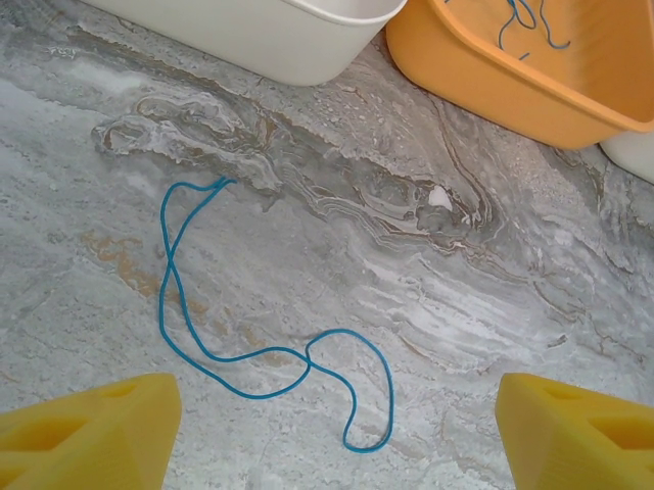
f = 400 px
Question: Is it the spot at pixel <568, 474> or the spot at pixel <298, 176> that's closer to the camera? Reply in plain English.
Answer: The spot at pixel <568, 474> is closest.

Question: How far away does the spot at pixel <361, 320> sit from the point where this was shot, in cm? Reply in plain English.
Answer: Maybe 24.8 cm.

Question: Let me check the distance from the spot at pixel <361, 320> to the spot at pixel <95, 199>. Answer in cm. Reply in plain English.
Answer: Roughly 16.2 cm in a straight line.

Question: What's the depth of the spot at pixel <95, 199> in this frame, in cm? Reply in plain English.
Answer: Its depth is about 20.4 cm.

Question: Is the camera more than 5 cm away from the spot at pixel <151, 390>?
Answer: yes

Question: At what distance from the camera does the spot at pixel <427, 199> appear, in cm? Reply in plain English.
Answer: Close to 29.3 cm.

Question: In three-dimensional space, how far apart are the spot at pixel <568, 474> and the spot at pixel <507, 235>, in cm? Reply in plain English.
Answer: Straight line: 27.4 cm.

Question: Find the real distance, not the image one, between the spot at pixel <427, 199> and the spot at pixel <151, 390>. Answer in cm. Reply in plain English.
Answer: 24.5 cm or so.

